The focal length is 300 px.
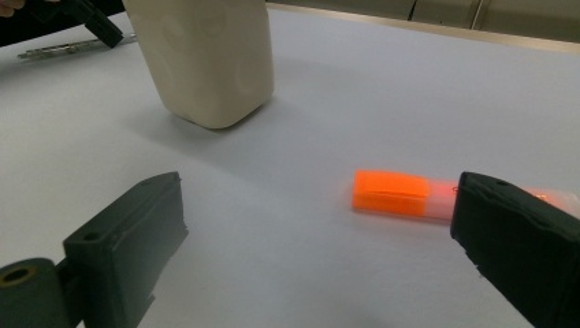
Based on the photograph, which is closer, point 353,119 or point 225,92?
point 225,92

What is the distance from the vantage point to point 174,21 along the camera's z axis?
17.9cm

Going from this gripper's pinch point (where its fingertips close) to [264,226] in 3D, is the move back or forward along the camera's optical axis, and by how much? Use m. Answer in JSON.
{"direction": "forward", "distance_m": 0.058}

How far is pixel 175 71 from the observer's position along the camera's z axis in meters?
0.207

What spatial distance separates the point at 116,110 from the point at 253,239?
0.202 meters

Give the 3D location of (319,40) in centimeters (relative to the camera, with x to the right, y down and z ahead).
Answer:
(3.9, -15.7, 37.3)

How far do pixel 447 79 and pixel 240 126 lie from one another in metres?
0.202

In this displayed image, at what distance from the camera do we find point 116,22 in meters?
0.483

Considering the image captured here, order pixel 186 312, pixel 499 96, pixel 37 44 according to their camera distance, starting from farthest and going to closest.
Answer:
pixel 37 44 → pixel 499 96 → pixel 186 312

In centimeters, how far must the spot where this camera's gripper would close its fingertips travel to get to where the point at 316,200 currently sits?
7.1

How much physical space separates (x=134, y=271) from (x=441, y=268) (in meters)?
0.138

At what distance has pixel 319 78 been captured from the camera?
11.72 inches

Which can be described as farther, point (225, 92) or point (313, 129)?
point (313, 129)

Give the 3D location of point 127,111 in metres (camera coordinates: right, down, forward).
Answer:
(-0.148, -0.049, 0.272)

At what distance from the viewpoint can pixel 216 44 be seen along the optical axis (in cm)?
19.1

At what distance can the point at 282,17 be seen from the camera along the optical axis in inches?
17.87

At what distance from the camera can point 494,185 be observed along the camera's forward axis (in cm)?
8.1

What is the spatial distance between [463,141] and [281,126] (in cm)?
13.6

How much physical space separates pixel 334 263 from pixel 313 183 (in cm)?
5.6

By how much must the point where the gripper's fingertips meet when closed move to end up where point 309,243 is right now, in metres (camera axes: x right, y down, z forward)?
(0.002, 0.034, 0.048)

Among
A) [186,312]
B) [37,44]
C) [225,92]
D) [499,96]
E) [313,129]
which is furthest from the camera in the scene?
[37,44]

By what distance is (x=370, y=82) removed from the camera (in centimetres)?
28.6

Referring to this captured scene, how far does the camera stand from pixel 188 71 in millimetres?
200

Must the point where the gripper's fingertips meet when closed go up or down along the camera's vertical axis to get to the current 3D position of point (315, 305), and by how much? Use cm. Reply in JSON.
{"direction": "down", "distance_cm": 5.6}

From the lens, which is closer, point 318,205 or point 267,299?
point 267,299

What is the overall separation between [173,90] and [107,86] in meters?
0.138

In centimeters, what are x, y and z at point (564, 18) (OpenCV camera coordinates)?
(103.2, -54.9, 111.0)
